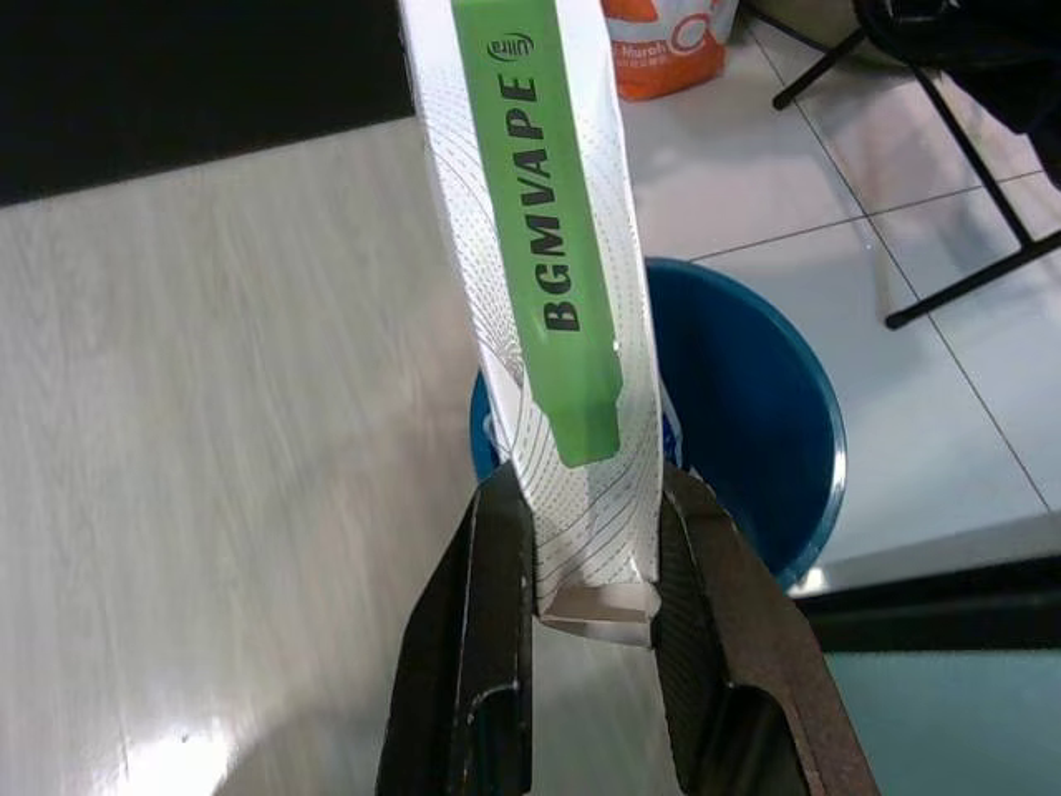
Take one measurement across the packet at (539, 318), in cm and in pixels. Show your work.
Real span ≈ 2.5 cm
Opposite edges: (472, 329), (648, 302)
Apparent span = √((648 − 472)² + (329 − 302)²) = 178 px
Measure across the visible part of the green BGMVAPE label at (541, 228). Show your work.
Real span ≈ 1.3 cm
Opposite edges: (499, 236), (591, 219)
Apparent span = √((591 − 499)² + (236 − 219)²) = 94 px
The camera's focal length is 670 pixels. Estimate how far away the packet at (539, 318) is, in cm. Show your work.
Depth = focal length × real span / apparent span = 670 × 2.5 / 178 = 9.4 cm
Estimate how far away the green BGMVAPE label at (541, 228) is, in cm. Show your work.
Depth = focal length × real span / apparent span = 670 × 1.3 / 94 = 9.3 cm
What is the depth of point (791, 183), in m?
1.012
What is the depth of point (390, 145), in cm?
91.6
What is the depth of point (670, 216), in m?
0.954
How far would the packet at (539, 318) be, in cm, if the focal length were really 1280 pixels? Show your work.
Depth = focal length × real span / apparent span = 1280 × 2.5 / 178 = 18.0 cm
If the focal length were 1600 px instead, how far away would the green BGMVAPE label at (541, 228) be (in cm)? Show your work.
Depth = focal length × real span / apparent span = 1600 × 1.3 / 94 = 22.1 cm
